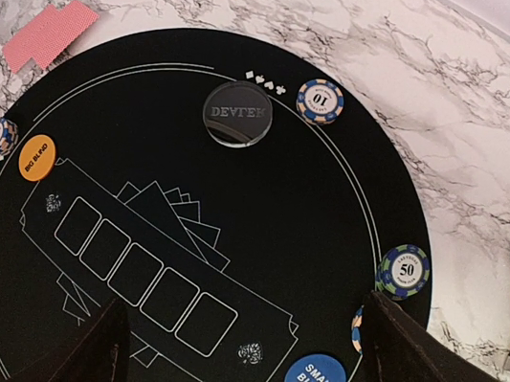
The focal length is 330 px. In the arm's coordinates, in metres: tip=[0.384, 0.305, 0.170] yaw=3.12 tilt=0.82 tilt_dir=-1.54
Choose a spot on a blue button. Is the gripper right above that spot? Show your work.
Blue button: at (315, 368)
Spot straight below the gripper: (257, 289)
Gap right in the image ≈ 0.043 m
Gap up in the image ≈ -0.066 m
Image right, in the arm's axes = (cos(yaw), sin(yaw)) = (cos(3.12), sin(3.12)) = (-1.000, 0.022)
Image up, in the arm's axes = (-sin(yaw), cos(yaw)) = (-0.022, -1.000)
Move = gap right × image right + gap up × image up = 0.043 × (-1.000, 0.022) + (-0.066) × (-0.022, -1.000) = (-0.042, 0.067) m
New position = tip + move = (0.384, 0.305) + (-0.042, 0.067) = (0.342, 0.372) m
Length of the move = √((-0.042)² + 0.067²) = 0.079 m
Lined up (within 0.02 m)? 0.079 ≥ 0.02, so no
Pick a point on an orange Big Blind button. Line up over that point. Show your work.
Orange Big Blind button: at (36, 159)
Spot straight below the gripper: (257, 289)
Gap right in the image ≈ -0.217 m
Gap up in the image ≈ 0.112 m
Image right, in the arm's axes = (cos(yaw), sin(yaw)) = (cos(3.12), sin(3.12)) = (-1.000, 0.022)
Image up, in the arm's axes = (-sin(yaw), cos(yaw)) = (-0.022, -1.000)
Move = gap right × image right + gap up × image up = -0.217 × (-1.000, 0.022) + 0.112 × (-0.022, -1.000) = (0.215, -0.117) m
New position = tip + move = (0.384, 0.305) + (0.215, -0.117) = (0.599, 0.188) m
Length of the move = √(0.215² + (-0.117)²) = 0.245 m
Already lined up (within 0.02 m)? 0.245 ≥ 0.02, so no
